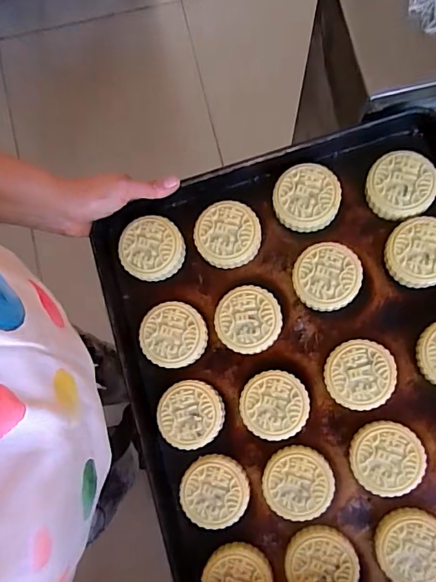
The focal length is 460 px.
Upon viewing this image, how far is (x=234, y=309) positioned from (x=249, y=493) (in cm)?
19.4

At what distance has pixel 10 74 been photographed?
64.91 inches

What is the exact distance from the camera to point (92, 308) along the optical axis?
3.092ft

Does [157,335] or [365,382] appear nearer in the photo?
[365,382]

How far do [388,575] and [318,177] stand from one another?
0.41m

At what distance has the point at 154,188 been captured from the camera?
508 mm

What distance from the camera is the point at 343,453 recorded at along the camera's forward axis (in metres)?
0.47

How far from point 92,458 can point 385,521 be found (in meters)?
0.29

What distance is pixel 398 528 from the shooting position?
424mm

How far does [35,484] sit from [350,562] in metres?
0.32

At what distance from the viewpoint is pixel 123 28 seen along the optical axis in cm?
162.1

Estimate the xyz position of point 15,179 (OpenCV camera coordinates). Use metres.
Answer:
(-0.181, -0.095, 0.441)

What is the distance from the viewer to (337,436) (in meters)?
0.47

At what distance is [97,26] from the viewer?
1.60 metres

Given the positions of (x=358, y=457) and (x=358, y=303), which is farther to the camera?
(x=358, y=303)

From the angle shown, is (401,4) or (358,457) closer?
(358,457)

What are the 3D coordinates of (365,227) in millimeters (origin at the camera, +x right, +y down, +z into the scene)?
(164, -65, 508)

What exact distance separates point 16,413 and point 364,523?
1.206 ft

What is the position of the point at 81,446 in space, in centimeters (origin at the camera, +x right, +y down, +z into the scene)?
(-9.8, 11.5, 33.4)

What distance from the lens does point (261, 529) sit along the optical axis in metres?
0.47

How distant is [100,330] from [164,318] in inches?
18.80
